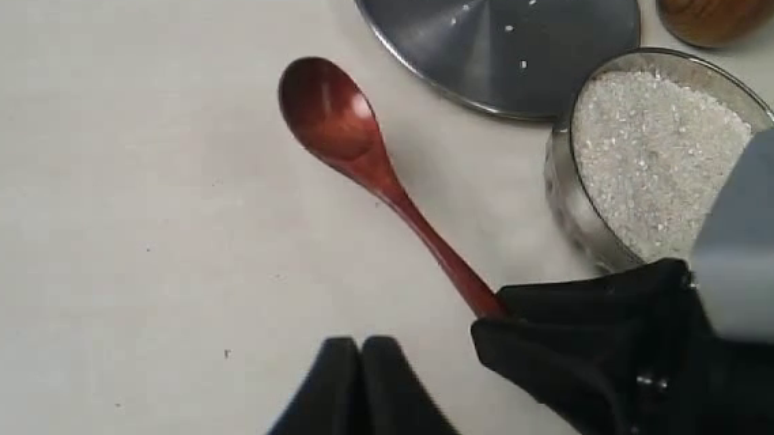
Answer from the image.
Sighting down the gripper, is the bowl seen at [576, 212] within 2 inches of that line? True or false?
false

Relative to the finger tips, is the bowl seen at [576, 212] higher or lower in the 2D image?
higher

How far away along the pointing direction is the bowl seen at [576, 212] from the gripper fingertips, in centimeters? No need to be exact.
20 centimeters

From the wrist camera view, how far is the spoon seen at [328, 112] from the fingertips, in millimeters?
206 millimeters

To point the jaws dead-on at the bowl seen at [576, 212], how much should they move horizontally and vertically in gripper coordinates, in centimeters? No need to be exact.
11 centimeters right and 4 centimeters down

